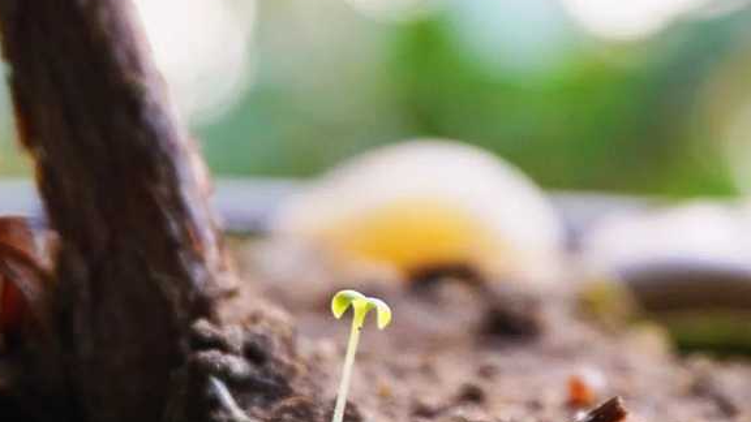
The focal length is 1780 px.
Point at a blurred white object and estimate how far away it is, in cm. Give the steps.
Location: (428, 212)
Edge pixels: (287, 202), (558, 223)
Apparent size = √((558 − 287)² + (223 − 202)²) = 272 px
True size ≈ 5.0 cm
Distance from the camera = focal length × true size / apparent size = 1780 × 5.0 / 272 = 32.7 cm
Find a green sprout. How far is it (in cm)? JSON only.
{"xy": [338, 414], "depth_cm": 17.3}
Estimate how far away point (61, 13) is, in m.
0.191
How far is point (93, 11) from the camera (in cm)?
19.2
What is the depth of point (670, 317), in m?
0.319
